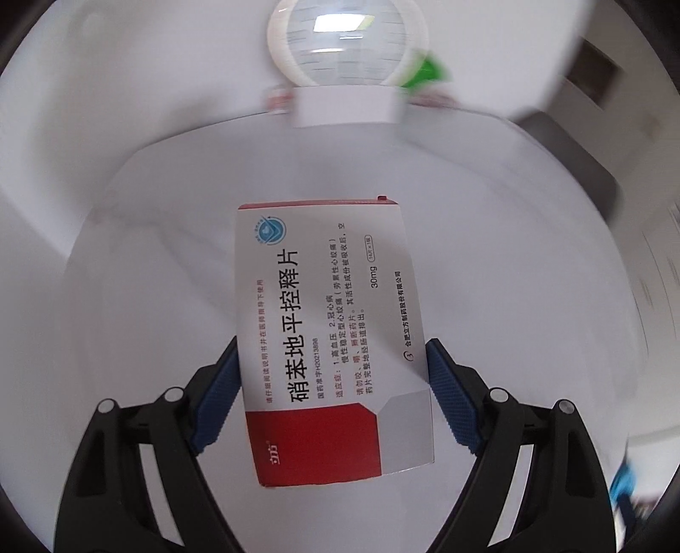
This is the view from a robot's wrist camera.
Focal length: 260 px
### camera to the round white table seen at (531,298) longer than camera to the spot at pixel (269,471)?
Yep.

### camera to the spot at pixel (416,239) longer than camera to the spot at pixel (250,331)?
Yep.

### camera to the spot at pixel (520,190) longer than camera to the spot at pixel (268,313)?
Yep.

### Does the spot at pixel (244,350) fall at a range of less than 20 centimeters from the camera?
Yep.

### distance from camera to the spot at pixel (306,257)?
10.6 centimeters.

